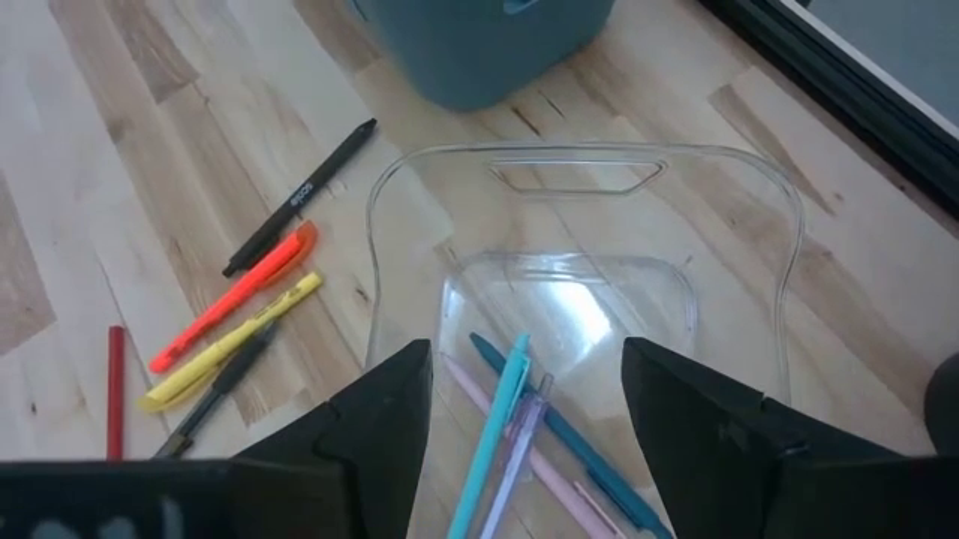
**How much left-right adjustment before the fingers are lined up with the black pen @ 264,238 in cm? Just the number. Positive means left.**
15.6

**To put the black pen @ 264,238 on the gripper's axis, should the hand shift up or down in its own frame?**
down

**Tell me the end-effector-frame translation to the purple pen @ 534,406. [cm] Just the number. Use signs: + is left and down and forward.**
(-1.7, 10.0, 12.0)

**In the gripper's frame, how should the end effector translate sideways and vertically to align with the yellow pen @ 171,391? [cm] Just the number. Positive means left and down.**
(20.1, 11.7)

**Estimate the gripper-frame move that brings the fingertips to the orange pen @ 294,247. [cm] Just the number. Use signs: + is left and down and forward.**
(13.2, 4.0, 20.6)

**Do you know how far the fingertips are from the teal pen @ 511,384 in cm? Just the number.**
15.1

